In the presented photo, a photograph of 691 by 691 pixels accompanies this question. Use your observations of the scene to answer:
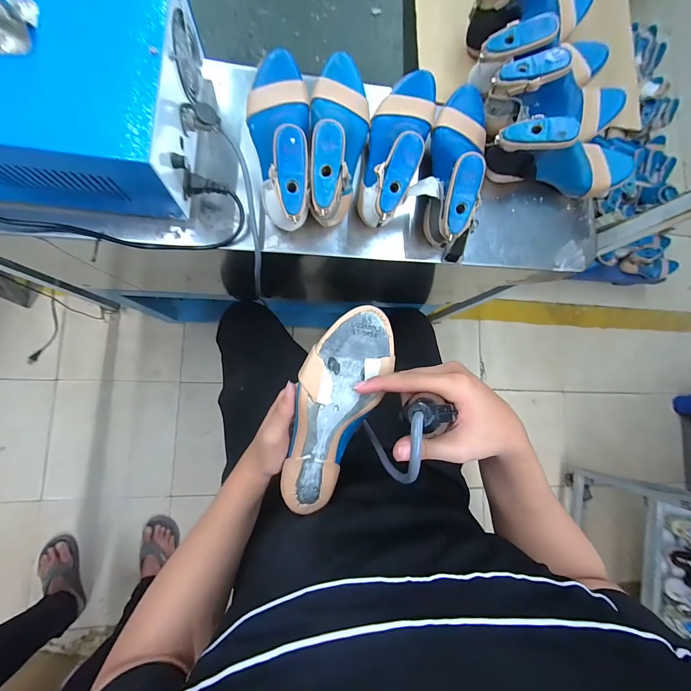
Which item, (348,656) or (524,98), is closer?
(348,656)

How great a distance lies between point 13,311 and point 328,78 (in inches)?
52.72

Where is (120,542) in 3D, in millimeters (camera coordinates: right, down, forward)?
(-779, 683, 1070)

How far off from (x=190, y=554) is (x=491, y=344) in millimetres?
1327

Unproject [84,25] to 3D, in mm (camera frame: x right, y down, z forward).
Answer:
(-416, -511, 493)

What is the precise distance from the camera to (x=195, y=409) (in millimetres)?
1188

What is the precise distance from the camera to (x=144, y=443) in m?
1.12

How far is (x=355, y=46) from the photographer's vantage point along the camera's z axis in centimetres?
57.6

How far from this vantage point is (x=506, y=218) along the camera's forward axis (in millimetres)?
528

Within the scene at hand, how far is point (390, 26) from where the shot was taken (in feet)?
1.92

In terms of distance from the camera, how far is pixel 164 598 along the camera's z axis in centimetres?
32.6

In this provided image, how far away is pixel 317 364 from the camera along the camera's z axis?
11.45 inches

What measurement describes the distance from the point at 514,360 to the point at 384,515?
1.27 meters

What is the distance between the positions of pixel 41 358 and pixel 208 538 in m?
1.22

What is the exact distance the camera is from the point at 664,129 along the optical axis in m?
1.48

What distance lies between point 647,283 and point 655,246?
20.0cm

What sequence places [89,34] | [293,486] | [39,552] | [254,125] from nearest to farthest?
1. [293,486]
2. [254,125]
3. [89,34]
4. [39,552]

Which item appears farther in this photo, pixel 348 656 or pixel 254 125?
pixel 254 125

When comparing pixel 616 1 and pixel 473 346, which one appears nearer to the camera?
pixel 616 1

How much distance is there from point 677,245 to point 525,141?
1837mm

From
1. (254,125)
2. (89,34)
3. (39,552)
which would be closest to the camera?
(254,125)

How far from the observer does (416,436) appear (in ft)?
0.76

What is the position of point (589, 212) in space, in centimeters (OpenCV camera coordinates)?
(43.5, -23.7, 55.1)
